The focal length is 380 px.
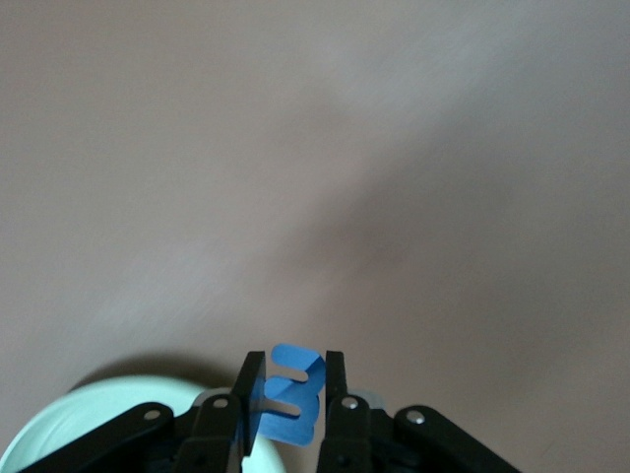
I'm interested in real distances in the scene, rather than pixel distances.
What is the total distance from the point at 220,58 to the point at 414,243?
0.186 m

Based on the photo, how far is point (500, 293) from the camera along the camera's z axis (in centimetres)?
28.6

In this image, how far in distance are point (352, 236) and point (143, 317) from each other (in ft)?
0.526

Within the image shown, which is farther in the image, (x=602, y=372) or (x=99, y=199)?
(x=602, y=372)

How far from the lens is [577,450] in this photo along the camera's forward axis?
1.001 ft

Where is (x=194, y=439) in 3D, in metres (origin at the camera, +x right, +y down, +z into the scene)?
(-0.031, 0.049, 0.094)

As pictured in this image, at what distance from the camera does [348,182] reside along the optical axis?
270 millimetres

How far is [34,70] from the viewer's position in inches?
9.81

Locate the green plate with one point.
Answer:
(89, 422)

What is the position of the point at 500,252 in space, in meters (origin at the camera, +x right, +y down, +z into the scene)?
(0.136, 0.009, 0.283)

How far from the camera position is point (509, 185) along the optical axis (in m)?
0.278

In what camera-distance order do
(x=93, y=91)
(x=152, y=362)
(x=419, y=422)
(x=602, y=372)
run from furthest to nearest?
(x=602, y=372) > (x=152, y=362) > (x=93, y=91) > (x=419, y=422)

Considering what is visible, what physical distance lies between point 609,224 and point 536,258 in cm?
6.2

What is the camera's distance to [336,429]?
0.102 meters

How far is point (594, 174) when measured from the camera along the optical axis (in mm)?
281

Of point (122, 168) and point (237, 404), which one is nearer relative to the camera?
point (237, 404)

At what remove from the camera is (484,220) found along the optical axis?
0.280 metres

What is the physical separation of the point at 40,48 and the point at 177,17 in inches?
3.59
